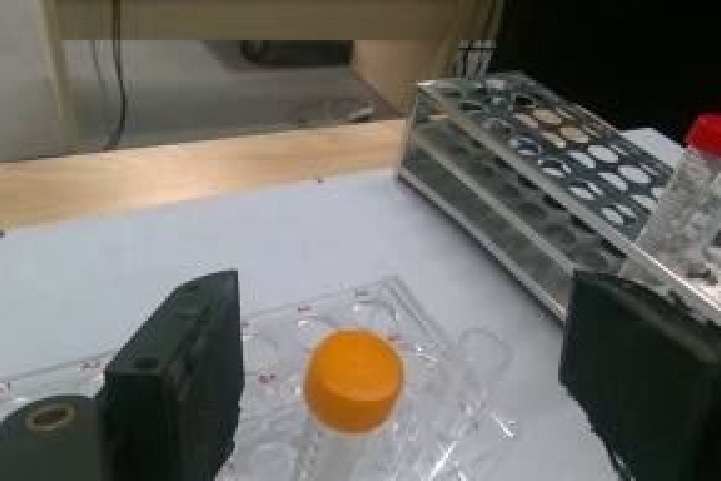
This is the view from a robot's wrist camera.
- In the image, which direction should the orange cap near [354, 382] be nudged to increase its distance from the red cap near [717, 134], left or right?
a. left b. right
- a
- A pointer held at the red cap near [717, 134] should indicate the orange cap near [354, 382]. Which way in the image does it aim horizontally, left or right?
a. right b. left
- b
